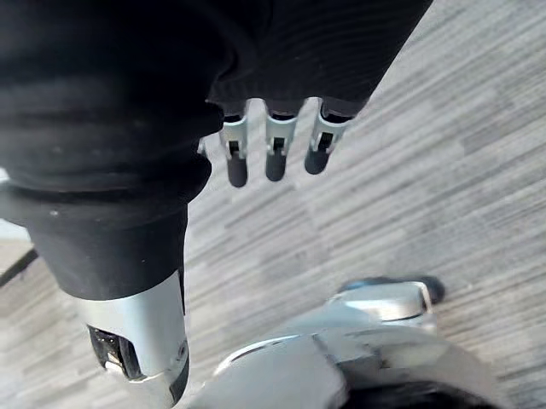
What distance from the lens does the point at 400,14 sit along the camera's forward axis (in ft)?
0.211

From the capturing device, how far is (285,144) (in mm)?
169

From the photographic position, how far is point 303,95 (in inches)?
3.73

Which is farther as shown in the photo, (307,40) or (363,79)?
(363,79)

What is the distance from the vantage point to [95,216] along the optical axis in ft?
0.177

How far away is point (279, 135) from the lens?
0.155m

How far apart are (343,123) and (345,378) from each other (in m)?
0.130

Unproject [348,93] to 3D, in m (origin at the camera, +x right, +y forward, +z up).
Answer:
(0.031, 0.096, 0.045)

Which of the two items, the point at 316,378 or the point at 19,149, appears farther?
the point at 316,378

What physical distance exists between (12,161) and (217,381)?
0.156 metres

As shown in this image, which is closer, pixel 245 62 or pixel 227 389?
pixel 245 62

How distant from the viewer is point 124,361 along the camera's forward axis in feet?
0.245

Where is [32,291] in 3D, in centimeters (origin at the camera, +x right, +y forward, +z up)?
(-85.8, 93.9, -28.4)

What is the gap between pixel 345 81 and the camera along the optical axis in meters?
0.088

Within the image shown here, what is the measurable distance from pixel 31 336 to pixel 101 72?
4.271 ft

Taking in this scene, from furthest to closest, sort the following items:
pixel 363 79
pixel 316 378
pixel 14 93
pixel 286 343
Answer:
pixel 286 343 > pixel 316 378 > pixel 363 79 > pixel 14 93

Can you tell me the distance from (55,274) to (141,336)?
0.092 feet

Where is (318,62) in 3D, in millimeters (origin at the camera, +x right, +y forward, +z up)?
(16, 77, 46)

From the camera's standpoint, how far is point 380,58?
7.9 cm

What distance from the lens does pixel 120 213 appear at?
0.179 ft

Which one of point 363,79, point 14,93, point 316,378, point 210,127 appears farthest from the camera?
point 316,378

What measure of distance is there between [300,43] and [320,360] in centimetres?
15.9

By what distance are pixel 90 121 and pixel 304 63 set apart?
61 mm
